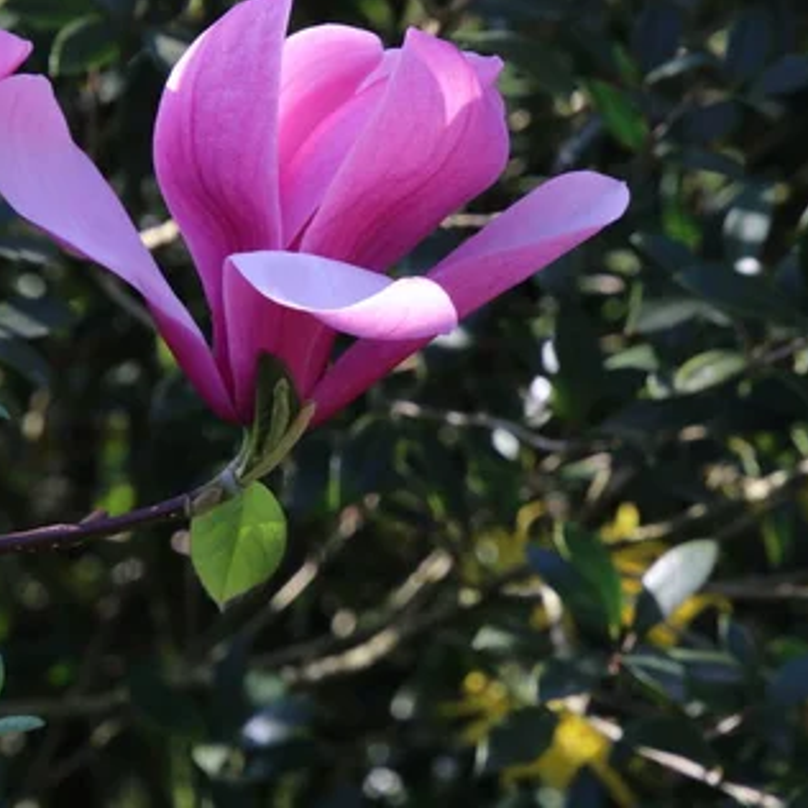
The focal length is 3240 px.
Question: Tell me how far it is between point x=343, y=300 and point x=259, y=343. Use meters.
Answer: Going straight from point x=343, y=300 to point x=259, y=343 covers 0.061 m.

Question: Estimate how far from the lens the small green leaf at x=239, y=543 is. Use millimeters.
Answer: The small green leaf at x=239, y=543 appears at a camera distance of 746 mm.

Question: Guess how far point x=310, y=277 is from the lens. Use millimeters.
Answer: In this image, the depth of point x=310, y=277 is roughly 669 mm.

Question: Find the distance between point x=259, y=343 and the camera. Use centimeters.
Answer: The range from the camera to point x=259, y=343 is 72.2 cm.

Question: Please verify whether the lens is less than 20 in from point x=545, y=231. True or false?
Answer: False

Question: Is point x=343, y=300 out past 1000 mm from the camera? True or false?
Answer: False

